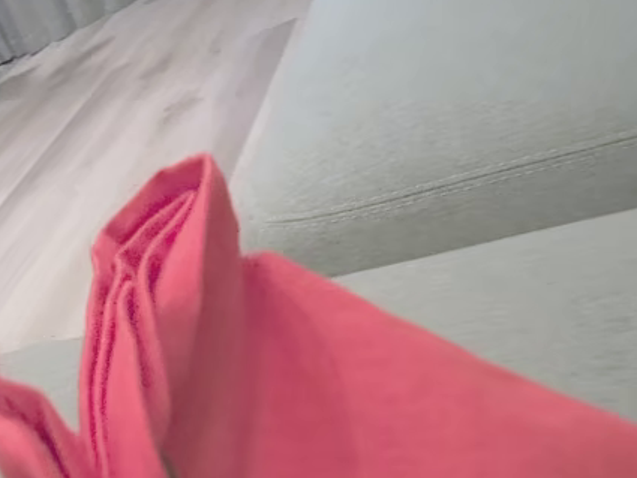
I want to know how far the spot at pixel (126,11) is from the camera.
About 3.62 meters.
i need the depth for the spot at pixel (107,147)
About 1.99 meters.
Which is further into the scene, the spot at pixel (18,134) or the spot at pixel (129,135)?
The spot at pixel (18,134).
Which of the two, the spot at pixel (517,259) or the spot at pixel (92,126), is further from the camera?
The spot at pixel (92,126).
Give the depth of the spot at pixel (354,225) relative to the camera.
About 0.51 meters.
